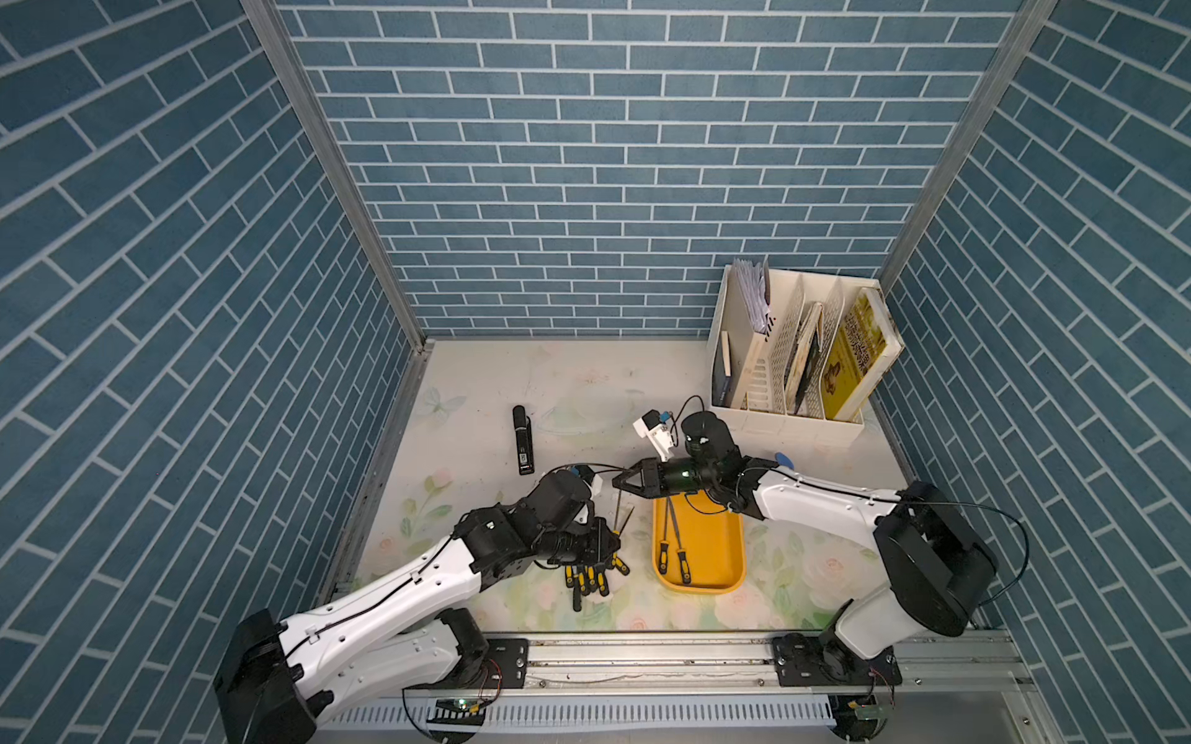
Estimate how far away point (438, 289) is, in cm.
114.8
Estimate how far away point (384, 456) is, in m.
1.05
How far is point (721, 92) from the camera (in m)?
0.81
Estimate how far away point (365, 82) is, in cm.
79.8
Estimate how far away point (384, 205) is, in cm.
97.4
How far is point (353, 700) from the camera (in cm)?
50.5
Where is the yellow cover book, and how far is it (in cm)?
(869, 346), 90.1 cm
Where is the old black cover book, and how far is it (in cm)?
(800, 379), 103.9 cm
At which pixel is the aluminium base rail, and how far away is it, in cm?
(922, 685), 73.4 cm
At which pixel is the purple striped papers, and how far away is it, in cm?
(753, 276), 93.6 cm
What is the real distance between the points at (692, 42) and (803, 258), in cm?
52.7
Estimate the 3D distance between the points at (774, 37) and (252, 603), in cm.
122.1
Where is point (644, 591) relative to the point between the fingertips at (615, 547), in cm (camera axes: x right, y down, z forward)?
5.2, 11.0, 8.1
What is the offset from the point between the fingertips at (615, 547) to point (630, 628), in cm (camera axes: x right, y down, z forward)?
2.5, 15.6, 4.1
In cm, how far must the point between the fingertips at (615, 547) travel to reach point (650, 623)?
17.2
